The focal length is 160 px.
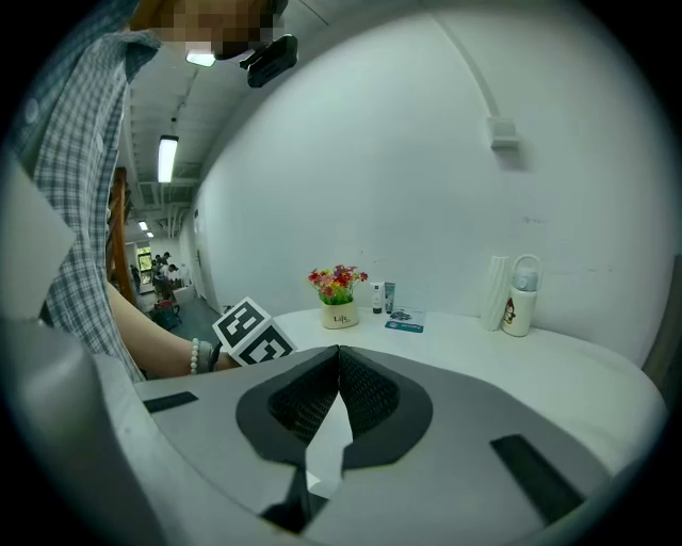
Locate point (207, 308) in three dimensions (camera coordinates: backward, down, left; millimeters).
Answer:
(-2640, 788, 2659)

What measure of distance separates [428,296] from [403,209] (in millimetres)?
312

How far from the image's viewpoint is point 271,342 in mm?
177

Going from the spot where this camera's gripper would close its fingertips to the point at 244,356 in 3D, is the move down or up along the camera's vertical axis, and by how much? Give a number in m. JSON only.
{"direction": "down", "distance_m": 0.045}

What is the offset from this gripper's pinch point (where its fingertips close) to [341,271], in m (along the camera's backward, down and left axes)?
(-0.373, -0.047, -0.010)

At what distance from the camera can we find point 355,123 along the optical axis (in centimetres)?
52.3

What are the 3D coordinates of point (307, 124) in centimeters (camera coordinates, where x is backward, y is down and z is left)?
(-65.0, -73.9, 16.9)

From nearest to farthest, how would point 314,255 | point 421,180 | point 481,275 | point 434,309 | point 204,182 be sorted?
point 481,275
point 421,180
point 434,309
point 314,255
point 204,182

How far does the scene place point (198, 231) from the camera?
2.22 metres

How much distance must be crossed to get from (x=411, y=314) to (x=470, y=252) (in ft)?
0.90

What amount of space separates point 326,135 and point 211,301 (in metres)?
3.15

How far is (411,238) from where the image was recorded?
1.686 feet

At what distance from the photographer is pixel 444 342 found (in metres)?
0.35

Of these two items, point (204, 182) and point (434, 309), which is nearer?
point (434, 309)

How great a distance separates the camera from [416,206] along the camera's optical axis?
1.589 ft

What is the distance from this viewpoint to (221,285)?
1.82 meters

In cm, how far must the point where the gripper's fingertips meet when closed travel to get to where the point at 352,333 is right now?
37.8

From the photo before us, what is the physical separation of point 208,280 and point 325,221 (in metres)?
2.70

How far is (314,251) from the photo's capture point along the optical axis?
2.522 ft

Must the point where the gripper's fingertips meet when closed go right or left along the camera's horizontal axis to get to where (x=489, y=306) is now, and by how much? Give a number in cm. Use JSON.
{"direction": "right", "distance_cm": 42.1}

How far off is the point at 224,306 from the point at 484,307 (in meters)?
2.65

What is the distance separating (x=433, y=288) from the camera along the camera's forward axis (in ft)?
1.64

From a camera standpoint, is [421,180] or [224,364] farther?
[421,180]

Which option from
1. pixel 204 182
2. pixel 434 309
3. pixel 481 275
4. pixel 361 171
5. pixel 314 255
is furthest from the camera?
pixel 204 182

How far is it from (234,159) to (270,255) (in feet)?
3.39

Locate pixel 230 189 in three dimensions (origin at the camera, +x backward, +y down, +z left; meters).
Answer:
(-1.241, -0.743, 1.020)

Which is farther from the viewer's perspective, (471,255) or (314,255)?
(314,255)
